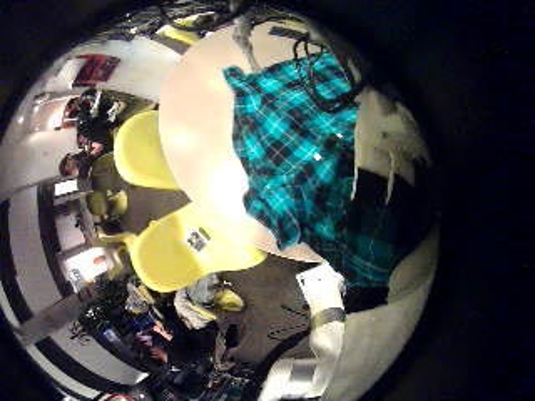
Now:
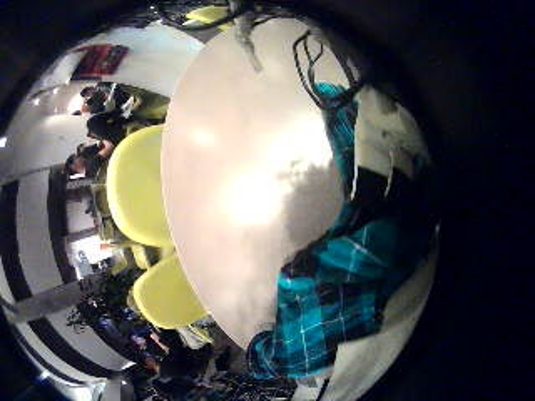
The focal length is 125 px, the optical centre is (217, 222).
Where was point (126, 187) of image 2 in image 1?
[132, 149]
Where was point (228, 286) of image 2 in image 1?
[204, 164]
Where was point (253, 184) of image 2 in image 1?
[207, 110]
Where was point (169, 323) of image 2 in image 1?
[169, 284]
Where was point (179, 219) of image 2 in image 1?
[174, 144]
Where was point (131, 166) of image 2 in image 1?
[136, 135]
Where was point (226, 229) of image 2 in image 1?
[198, 132]
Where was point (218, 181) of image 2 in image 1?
[193, 115]
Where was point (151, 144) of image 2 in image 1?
[149, 122]
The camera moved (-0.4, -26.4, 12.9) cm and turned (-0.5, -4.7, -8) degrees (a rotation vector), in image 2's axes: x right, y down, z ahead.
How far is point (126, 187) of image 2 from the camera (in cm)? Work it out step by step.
Match in image 1: (132, 149)
Lens distortion: too large to triangulate
Depth ≈ 32.5 cm
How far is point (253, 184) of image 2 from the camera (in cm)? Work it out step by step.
Match in image 1: (207, 110)
Lens distortion: too large to triangulate
Depth ≈ 13.5 cm
